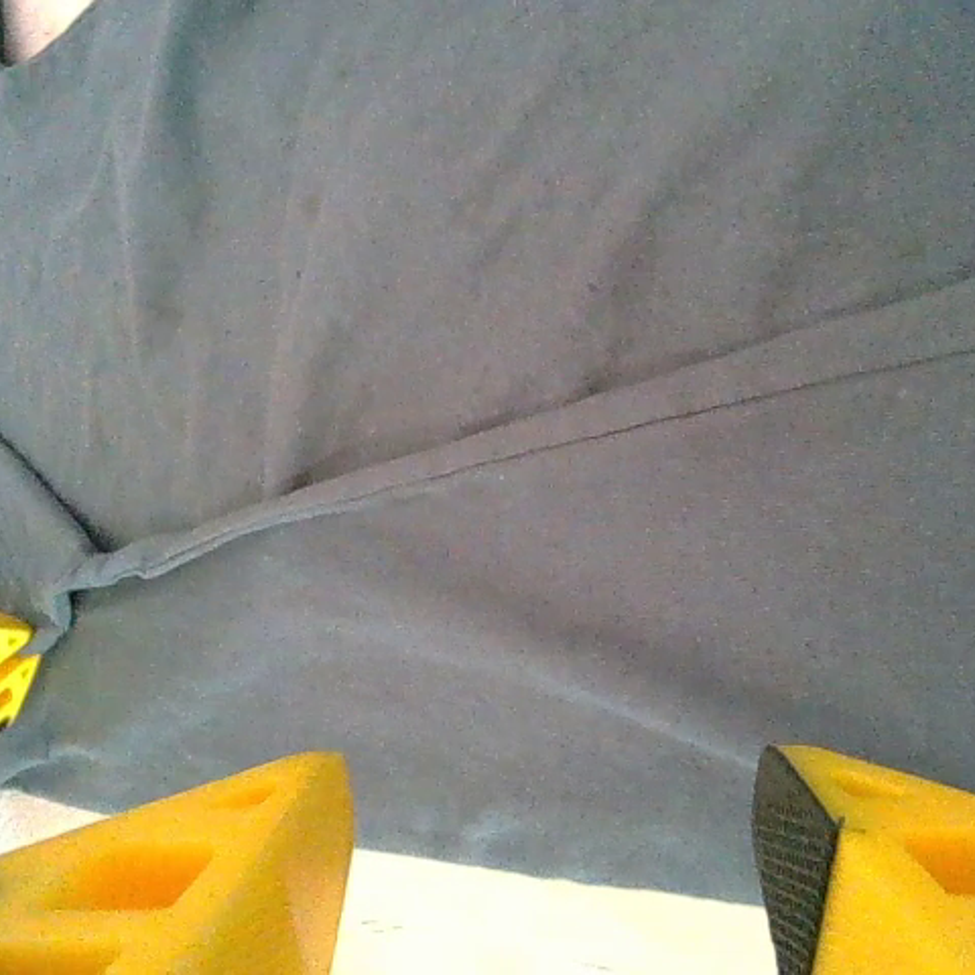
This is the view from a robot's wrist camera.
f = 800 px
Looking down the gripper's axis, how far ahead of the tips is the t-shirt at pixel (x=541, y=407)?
141 mm
